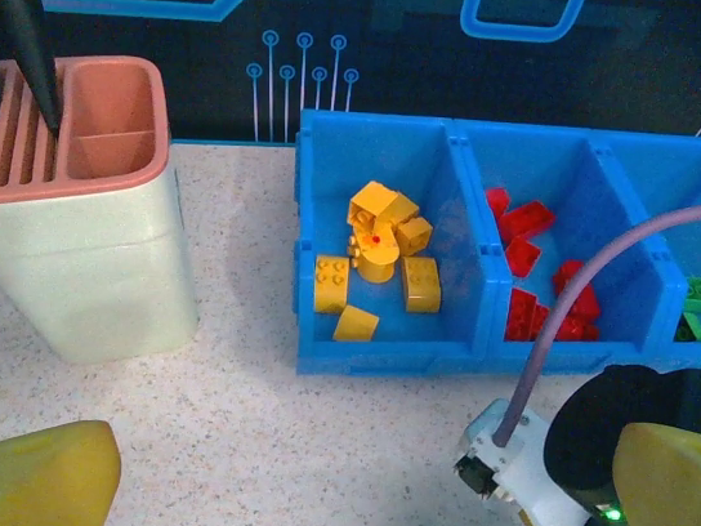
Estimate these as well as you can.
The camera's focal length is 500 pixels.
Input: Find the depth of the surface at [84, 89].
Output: About 0.347 meters from the camera.
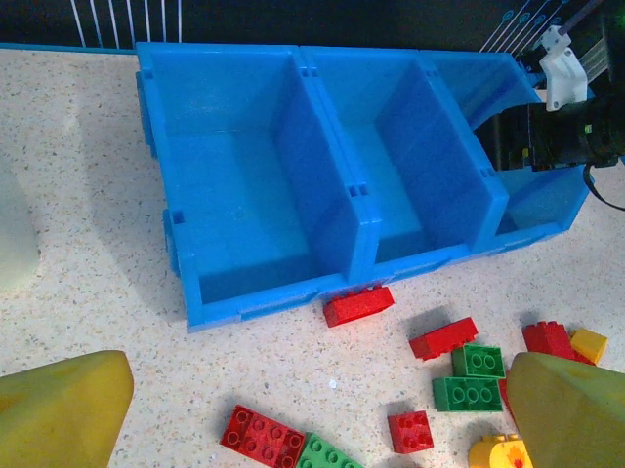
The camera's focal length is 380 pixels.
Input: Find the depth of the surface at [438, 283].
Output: About 0.444 meters from the camera.
